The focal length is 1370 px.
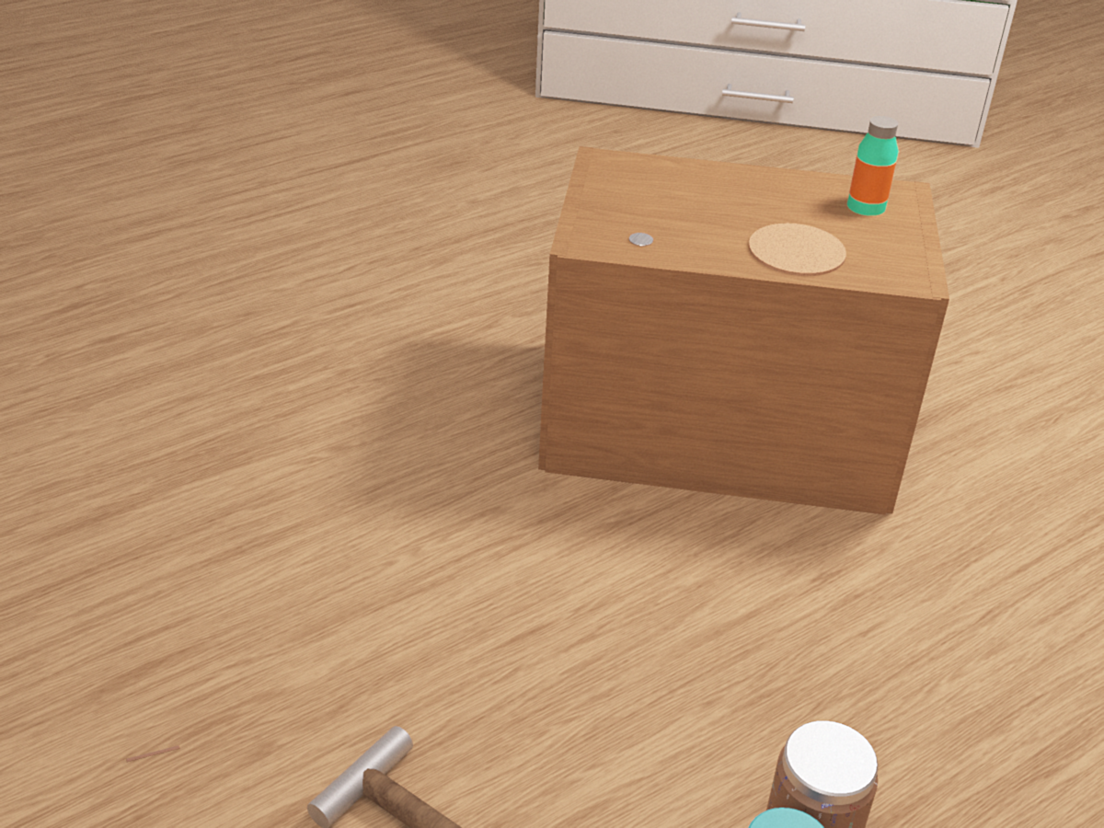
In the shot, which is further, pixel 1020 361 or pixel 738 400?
pixel 1020 361

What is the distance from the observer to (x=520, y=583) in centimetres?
145.1

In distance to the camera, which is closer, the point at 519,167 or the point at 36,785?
the point at 36,785

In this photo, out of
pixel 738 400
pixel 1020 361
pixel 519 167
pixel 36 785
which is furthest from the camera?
pixel 519 167

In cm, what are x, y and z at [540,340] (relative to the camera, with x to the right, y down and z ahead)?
(-1.5, -9.7, 181.3)

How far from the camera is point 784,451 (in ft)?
5.027

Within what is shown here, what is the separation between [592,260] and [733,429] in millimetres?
259

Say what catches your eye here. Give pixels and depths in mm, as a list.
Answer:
- hammer (377,787): 1208 mm
- coin (640,239): 1454 mm

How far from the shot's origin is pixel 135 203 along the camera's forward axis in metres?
2.051

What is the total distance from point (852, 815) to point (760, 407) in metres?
0.512

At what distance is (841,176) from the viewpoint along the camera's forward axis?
1.596 meters

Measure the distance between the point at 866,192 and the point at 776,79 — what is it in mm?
865

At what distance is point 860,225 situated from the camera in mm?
1504

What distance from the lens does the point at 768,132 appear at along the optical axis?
234.6 cm

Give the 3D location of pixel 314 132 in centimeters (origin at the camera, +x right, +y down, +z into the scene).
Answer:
(-39.3, -46.6, 226.6)

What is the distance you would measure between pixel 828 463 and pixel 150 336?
2.890 feet

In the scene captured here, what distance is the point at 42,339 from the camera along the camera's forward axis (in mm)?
1762

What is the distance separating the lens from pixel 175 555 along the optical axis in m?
1.461
